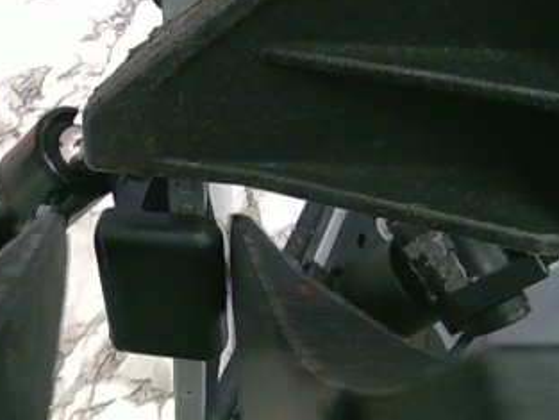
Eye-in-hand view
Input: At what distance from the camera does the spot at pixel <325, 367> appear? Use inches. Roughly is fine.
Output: 3
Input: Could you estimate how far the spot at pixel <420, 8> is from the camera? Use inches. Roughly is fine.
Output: 4
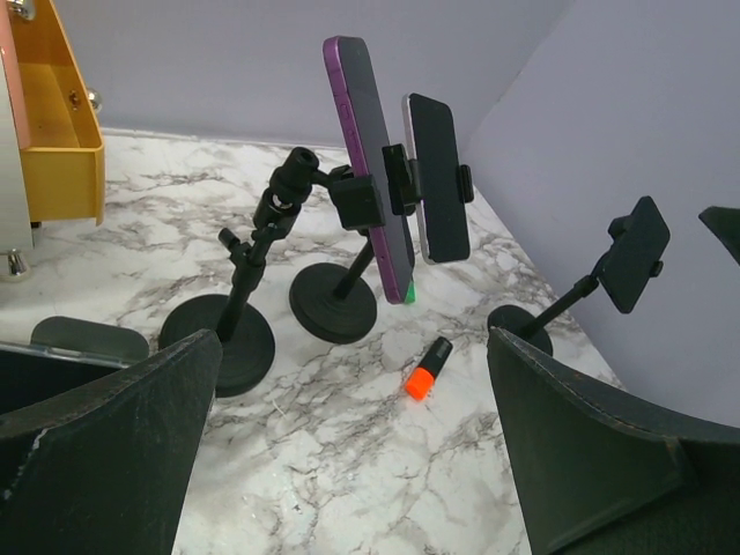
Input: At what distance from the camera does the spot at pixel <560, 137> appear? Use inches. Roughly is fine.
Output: 32
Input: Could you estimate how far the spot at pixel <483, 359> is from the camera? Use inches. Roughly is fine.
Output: 25
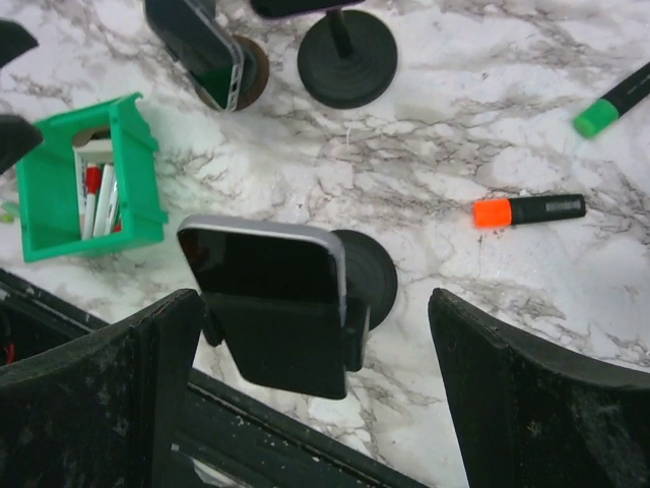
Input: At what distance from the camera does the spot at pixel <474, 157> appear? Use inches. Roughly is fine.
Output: 16
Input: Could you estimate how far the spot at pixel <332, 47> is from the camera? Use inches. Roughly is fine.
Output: 17
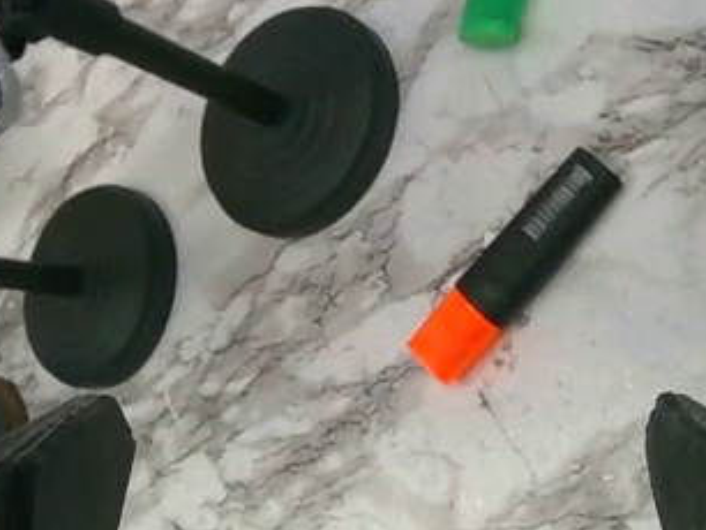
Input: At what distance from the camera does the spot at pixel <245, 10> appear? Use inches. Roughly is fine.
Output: 19
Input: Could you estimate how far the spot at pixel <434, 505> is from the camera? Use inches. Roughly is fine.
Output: 14
